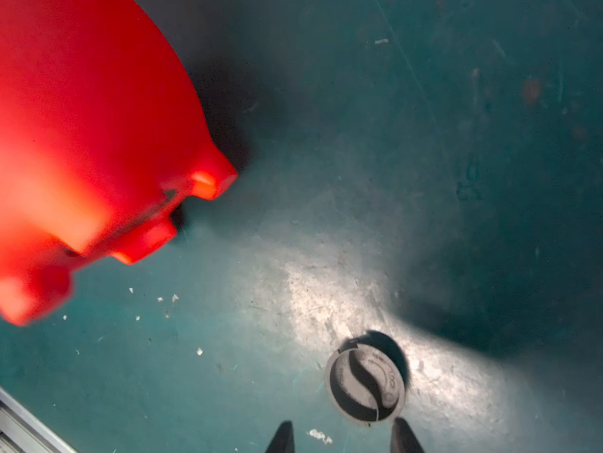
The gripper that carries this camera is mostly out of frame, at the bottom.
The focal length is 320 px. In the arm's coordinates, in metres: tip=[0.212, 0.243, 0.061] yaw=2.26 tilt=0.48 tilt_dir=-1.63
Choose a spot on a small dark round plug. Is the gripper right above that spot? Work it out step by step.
Small dark round plug: at (365, 384)
Spot straight below the gripper: (377, 366)
Offset right in the picture ≈ -0.006 m
Offset up in the picture ≈ -0.008 m
Picture right, in the arm's axes = (cos(yaw), sin(yaw)) = (cos(2.26), sin(2.26)) = (-0.636, 0.772)
Picture up, in the arm's axes = (-sin(yaw), cos(yaw)) = (-0.772, -0.636)
Move = offset right × picture right + offset up × picture up = -0.006 × (-0.636, 0.772) + (-0.008) × (-0.772, -0.636) = (0.010, 0.000) m
New position = tip + move = (0.212, 0.243) + (0.010, 0.000) = (0.222, 0.243) m
Distance to move = √(0.010² + 0.000²) = 0.010 m
Lined up (within 0.02 m)? 0.010 < 0.02, so yes
